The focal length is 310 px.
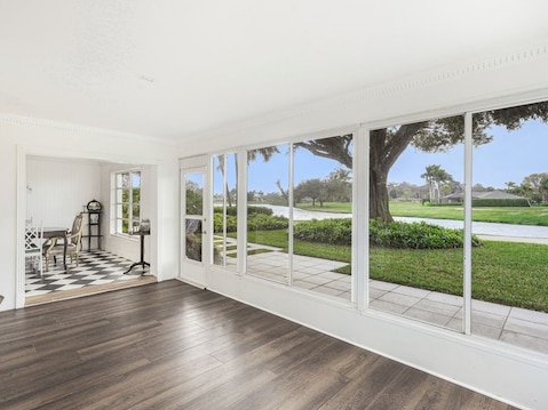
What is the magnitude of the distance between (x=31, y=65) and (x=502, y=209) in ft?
12.8

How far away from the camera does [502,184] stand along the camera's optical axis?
8.04ft

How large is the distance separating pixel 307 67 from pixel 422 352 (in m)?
2.57

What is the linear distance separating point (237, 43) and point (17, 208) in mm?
3736

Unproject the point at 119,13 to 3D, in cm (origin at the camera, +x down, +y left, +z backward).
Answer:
(-110, 89, -180)

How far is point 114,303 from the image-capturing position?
4284mm

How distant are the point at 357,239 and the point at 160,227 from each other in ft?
12.0

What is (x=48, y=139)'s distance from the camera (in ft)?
13.9

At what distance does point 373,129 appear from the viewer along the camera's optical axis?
3.10m

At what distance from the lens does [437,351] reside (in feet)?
8.47

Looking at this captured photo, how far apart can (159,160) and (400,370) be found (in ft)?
15.2

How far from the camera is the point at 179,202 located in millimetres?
5630

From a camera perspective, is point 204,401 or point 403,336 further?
point 403,336

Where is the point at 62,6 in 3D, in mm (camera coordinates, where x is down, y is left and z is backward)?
(-1105, 1175, -1744)

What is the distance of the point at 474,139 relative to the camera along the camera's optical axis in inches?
100

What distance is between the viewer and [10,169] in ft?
13.1

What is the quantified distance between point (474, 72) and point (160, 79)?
257 centimetres

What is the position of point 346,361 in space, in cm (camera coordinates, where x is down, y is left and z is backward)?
(139, -64, -278)

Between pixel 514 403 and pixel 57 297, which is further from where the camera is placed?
pixel 57 297

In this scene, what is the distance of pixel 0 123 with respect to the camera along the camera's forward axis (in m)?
3.92

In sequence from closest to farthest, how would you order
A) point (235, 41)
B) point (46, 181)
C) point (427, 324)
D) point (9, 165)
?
point (235, 41), point (427, 324), point (9, 165), point (46, 181)

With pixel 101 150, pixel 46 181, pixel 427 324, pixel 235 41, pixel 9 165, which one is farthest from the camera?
pixel 46 181

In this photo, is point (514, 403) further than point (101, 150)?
No
